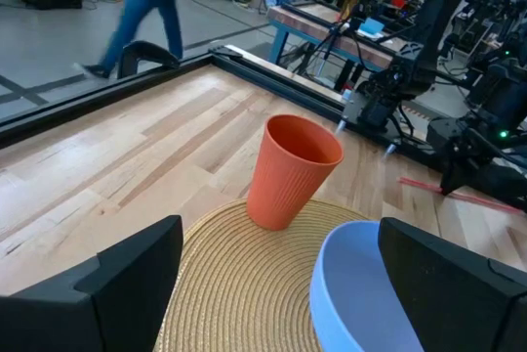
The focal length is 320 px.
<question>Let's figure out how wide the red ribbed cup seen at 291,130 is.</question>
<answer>Approx. 7.0 centimetres.</answer>
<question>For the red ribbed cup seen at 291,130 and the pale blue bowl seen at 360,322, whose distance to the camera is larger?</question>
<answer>The red ribbed cup.</answer>
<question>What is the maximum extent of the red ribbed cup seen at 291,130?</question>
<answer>Approx. 12.5 centimetres.</answer>
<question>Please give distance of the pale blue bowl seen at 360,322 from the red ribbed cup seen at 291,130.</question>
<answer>Approx. 20.6 centimetres.</answer>
